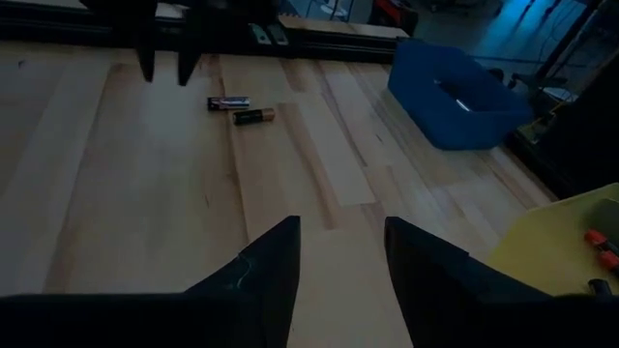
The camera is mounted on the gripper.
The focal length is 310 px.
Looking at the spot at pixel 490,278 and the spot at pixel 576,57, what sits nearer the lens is the spot at pixel 490,278.
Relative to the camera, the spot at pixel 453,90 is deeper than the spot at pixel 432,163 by 12.9 cm.
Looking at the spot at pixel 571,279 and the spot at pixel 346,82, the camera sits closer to the spot at pixel 571,279.
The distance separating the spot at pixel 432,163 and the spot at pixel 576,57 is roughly 392.8 cm.
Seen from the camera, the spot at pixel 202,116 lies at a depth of 35.9 cm.
